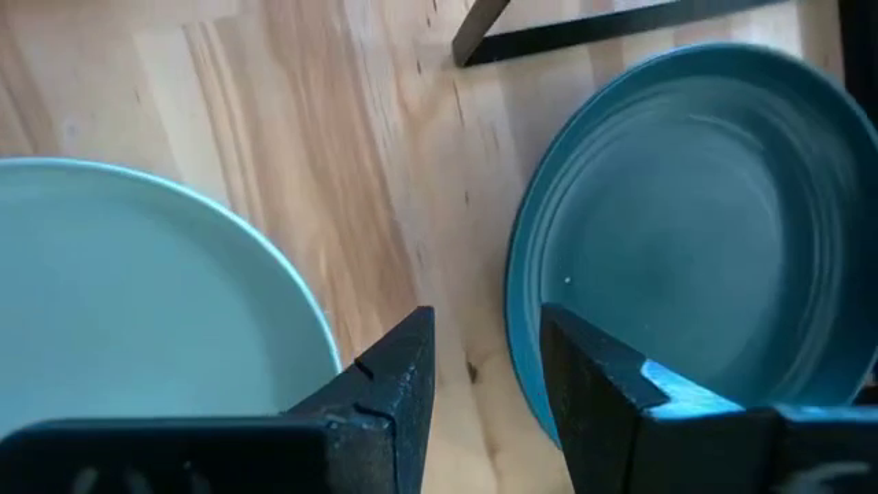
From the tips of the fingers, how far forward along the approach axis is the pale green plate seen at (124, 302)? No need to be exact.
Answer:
The pale green plate seen at (124, 302) is 0.06 m ahead.
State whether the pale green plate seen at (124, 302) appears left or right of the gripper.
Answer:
Confirmed: left.
